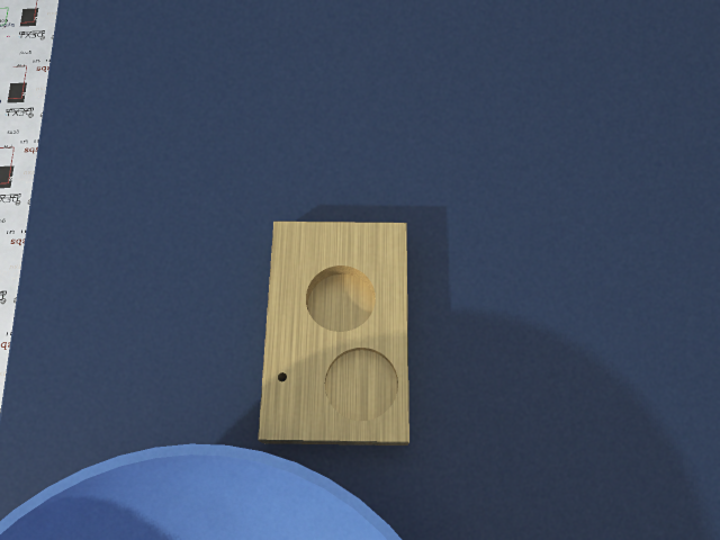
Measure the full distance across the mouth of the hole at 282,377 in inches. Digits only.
0.2
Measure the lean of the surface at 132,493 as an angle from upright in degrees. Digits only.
29
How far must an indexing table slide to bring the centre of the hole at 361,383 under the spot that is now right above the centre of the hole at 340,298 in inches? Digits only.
1.8
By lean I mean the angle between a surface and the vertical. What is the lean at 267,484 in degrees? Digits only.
29
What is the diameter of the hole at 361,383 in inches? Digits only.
1.4
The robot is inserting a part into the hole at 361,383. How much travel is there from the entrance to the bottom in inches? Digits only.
0.2
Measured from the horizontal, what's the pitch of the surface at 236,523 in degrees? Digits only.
40
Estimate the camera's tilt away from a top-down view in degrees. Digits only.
21
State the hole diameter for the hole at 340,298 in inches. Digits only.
1.4
